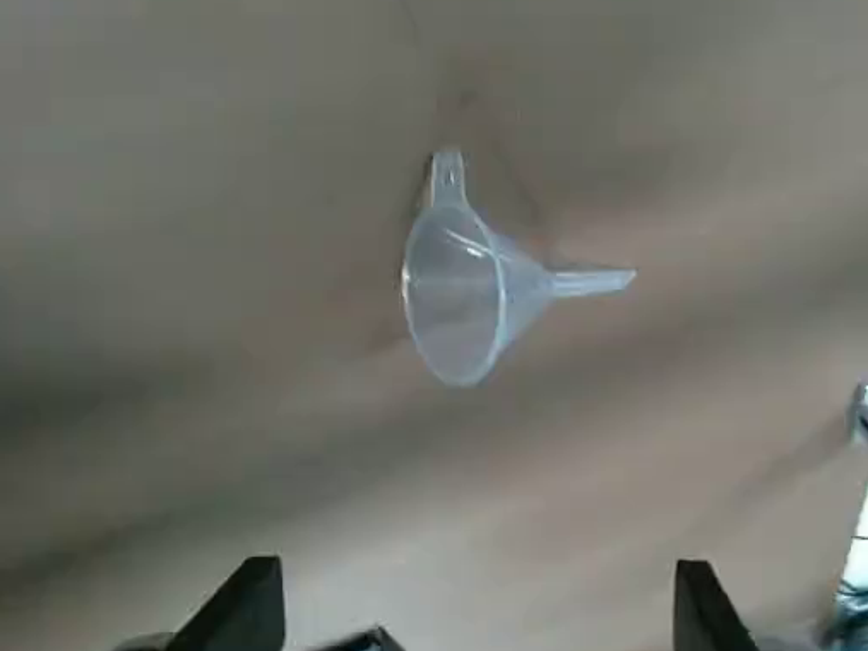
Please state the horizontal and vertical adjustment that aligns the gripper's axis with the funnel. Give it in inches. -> 0.8 inches left, 2.2 inches up
